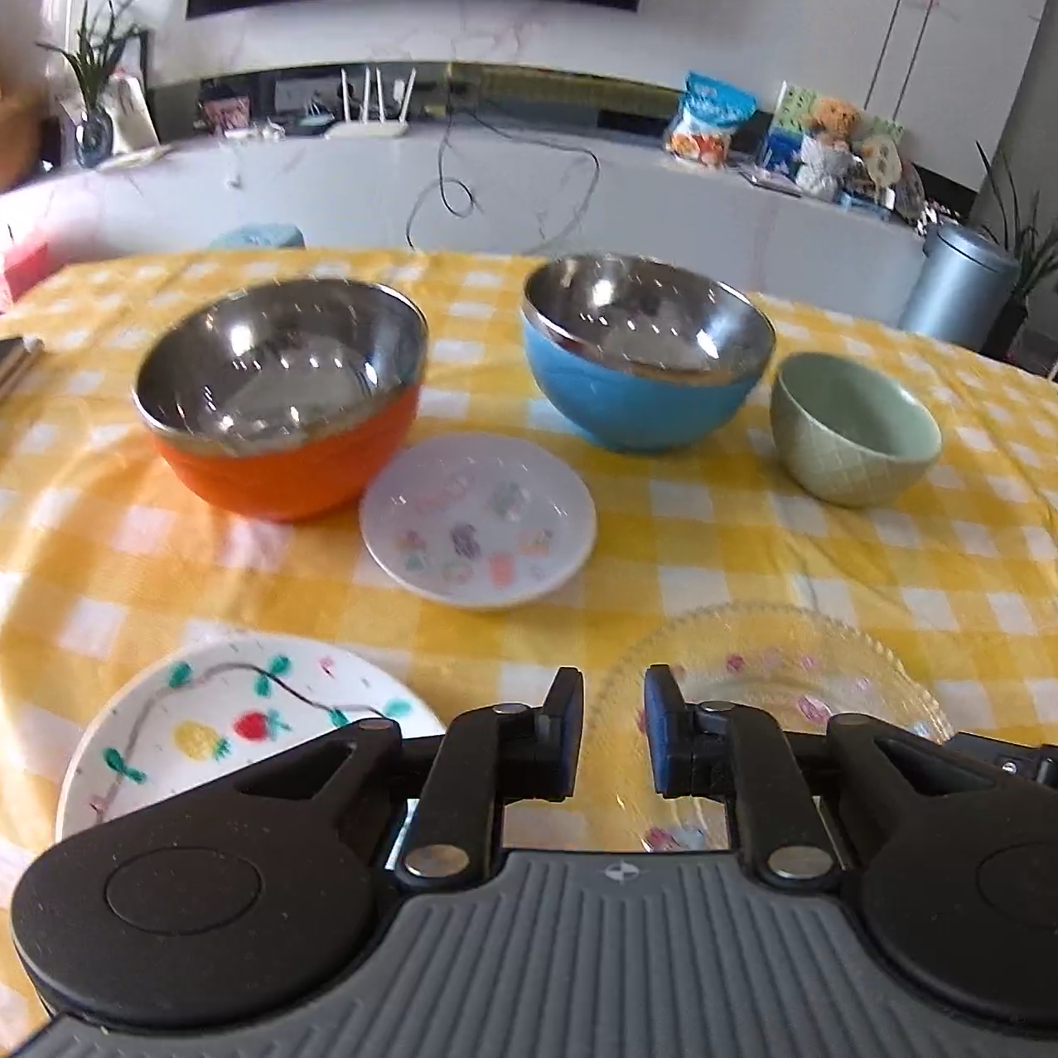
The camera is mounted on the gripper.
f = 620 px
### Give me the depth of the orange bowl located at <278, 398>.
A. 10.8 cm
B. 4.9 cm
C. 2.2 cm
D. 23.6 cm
D.

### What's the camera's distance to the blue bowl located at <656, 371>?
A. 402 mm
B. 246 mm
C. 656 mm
B.

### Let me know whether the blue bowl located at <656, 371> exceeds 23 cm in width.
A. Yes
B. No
B.

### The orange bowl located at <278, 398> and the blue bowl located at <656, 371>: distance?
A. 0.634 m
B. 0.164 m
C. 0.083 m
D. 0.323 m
B.

